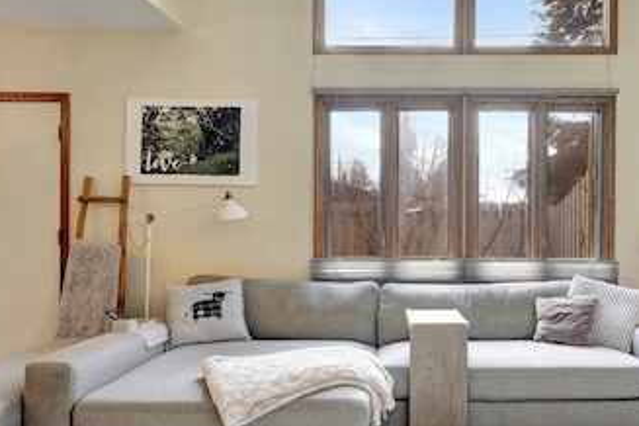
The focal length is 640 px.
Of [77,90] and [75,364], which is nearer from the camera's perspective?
[75,364]

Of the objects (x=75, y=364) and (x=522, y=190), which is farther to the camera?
(x=522, y=190)

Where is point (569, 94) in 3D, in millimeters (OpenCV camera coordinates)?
(1752, -829, 4302)

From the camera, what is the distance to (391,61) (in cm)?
450

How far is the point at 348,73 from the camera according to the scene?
4536 millimetres

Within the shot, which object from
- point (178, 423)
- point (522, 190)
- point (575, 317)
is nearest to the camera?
point (178, 423)

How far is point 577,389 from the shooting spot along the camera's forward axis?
3.30 metres

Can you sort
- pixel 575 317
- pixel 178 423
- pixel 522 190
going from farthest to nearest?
pixel 522 190
pixel 575 317
pixel 178 423

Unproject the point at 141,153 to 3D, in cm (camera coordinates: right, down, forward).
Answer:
(-121, -42, 472)

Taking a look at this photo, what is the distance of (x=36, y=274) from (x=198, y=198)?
122 centimetres

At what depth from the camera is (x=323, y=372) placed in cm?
305

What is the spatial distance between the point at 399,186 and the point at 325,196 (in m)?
0.53

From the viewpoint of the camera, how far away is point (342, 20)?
4613 mm

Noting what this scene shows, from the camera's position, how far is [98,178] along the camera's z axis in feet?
15.6

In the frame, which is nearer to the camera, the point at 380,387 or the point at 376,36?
the point at 380,387

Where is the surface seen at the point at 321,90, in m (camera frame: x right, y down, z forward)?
(0.03, -0.85, 4.54)

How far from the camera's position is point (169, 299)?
14.0ft

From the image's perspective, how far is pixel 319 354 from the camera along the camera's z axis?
332 centimetres

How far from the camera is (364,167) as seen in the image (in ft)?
15.1

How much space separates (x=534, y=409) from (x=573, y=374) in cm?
28

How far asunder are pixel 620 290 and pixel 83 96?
12.6 ft

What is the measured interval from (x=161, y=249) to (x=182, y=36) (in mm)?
1497

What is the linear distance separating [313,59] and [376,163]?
0.85 meters
